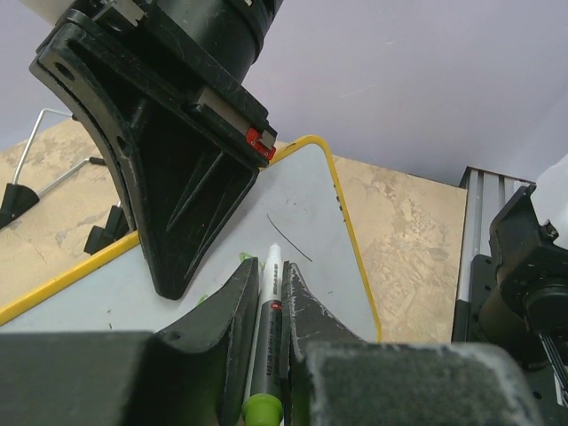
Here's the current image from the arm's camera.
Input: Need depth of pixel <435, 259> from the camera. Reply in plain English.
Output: Roughly 40.9 cm from the viewpoint.
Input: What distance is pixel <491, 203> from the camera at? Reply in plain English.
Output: Roughly 48.5 cm.
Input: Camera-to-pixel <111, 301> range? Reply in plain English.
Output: 15.8 cm or so.
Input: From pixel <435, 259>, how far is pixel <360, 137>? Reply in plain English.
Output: It's about 26.1 cm.
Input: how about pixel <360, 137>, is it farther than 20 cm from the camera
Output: Yes.
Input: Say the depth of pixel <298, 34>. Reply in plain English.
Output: Close to 52.4 cm.
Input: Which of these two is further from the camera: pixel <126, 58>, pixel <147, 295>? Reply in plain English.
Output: That would be pixel <147, 295>.
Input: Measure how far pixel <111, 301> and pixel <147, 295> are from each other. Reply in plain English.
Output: Roughly 1.7 cm.
